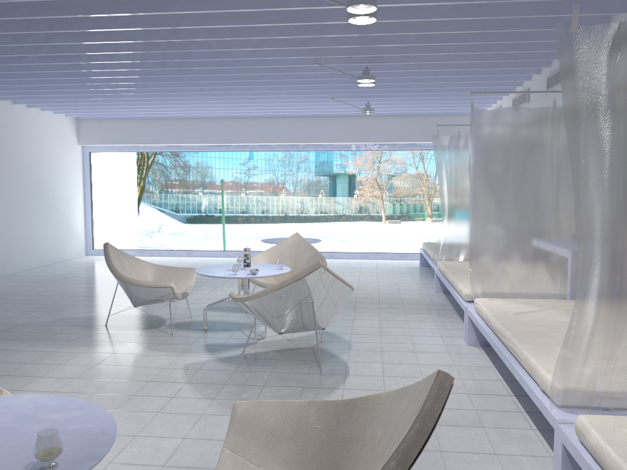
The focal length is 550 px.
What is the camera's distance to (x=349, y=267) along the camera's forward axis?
8.71 m

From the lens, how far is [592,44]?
81.8 inches

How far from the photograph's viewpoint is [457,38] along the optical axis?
15.3 feet

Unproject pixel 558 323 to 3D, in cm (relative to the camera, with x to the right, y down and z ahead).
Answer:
(152, 55, 343)

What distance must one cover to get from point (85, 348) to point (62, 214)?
5800mm

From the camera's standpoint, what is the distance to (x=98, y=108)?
341 inches

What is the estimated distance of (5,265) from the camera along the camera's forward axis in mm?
7917

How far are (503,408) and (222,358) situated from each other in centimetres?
196

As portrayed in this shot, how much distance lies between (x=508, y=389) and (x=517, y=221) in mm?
1428

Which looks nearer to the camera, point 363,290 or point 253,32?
point 253,32

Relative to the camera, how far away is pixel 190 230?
11.6 metres

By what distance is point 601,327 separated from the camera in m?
2.14

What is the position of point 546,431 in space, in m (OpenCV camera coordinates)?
(1.19, 1.00, 2.83)

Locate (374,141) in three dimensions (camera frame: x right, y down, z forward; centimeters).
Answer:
(103, -157, 930)

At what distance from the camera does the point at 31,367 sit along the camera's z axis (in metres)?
3.82

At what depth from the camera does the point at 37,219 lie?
8.66m

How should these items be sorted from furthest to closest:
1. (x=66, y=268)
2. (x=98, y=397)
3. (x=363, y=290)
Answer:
(x=66, y=268) → (x=363, y=290) → (x=98, y=397)

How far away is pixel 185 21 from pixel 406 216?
7.59m

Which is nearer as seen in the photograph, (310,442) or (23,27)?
(310,442)

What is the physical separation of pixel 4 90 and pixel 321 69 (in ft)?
13.6

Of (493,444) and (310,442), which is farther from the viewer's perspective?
(493,444)

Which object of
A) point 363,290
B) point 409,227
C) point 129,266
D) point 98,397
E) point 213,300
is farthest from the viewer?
point 409,227

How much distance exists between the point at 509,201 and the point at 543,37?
1.45 m
